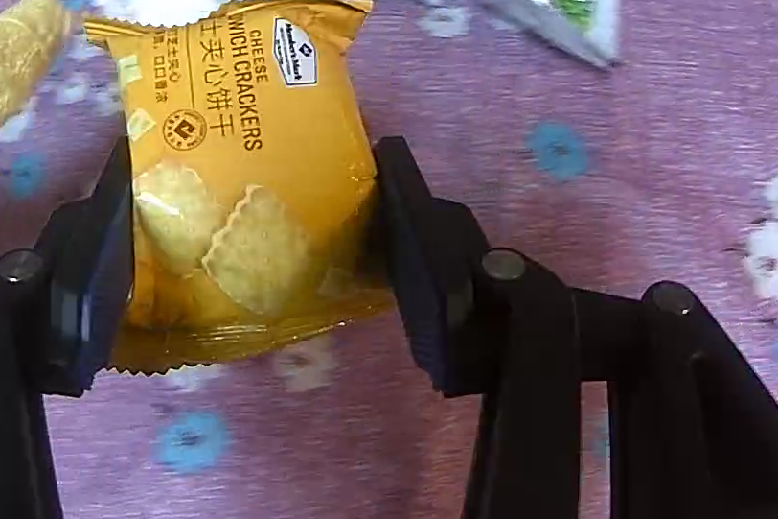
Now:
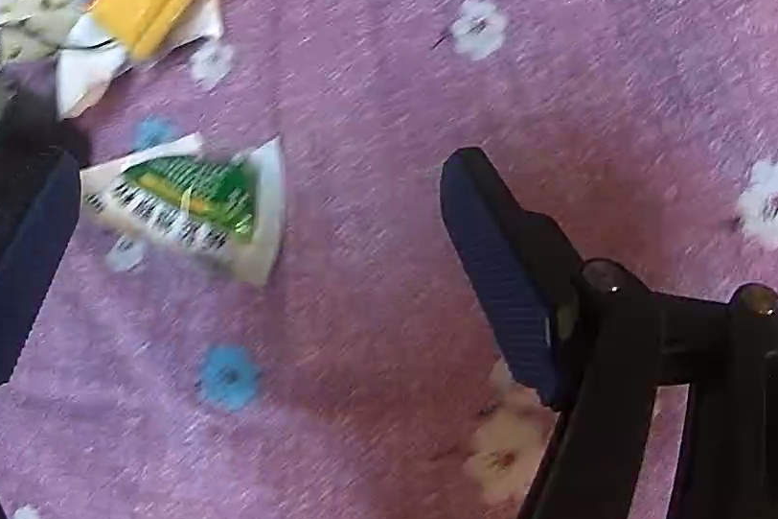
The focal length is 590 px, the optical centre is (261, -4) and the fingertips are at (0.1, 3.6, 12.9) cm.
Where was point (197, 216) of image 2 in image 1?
out of view
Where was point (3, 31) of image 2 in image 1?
out of view
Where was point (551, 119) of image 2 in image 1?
out of view
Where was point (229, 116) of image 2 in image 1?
out of view
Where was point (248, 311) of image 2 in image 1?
[574, 97]
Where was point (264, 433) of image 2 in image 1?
[589, 206]
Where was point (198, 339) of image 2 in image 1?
[526, 111]
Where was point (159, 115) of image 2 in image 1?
out of view
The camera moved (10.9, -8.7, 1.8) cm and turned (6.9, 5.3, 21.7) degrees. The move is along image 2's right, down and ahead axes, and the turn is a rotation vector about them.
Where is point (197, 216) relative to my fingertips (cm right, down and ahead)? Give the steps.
Same point in image 1: out of view, so can't triangulate
Depth by eye: about 19.1 cm
Right of the camera: about -2.2 cm
Down from the camera: about 7.5 cm
Offset = (right, down, depth) - fingertips = (-2.2, 7.5, 19.1) - (0.1, 3.6, 12.9) = (-2.3, 3.9, 6.2) cm
Between the fingers? no
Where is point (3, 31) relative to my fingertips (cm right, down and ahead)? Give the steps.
Same point in image 1: out of view, so can't triangulate
Depth by eye: about 26.2 cm
Right of the camera: about -12.3 cm
Down from the camera: about 1.7 cm
Offset = (right, down, depth) - fingertips = (-12.3, 1.7, 26.2) - (0.1, 3.6, 12.9) = (-12.4, -1.9, 13.3) cm
Between the fingers? no
